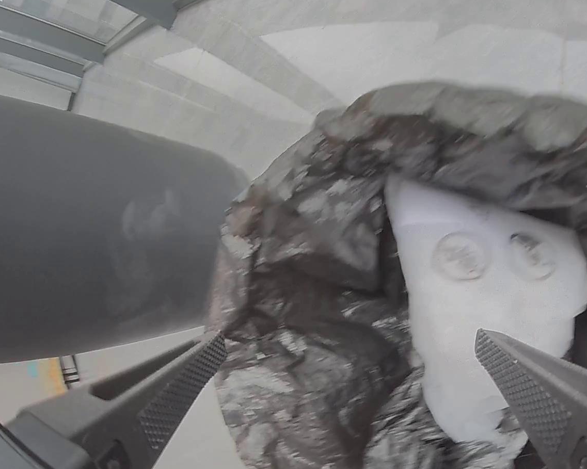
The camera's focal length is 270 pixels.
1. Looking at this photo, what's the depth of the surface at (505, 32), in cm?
~18.8 centimetres.
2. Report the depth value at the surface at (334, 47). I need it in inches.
~13.3 inches.
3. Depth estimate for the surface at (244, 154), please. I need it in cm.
~45.7 centimetres.
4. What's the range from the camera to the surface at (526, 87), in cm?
~18.6 centimetres.
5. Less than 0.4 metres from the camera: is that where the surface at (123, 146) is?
Yes.
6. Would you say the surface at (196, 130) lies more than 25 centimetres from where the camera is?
Yes.
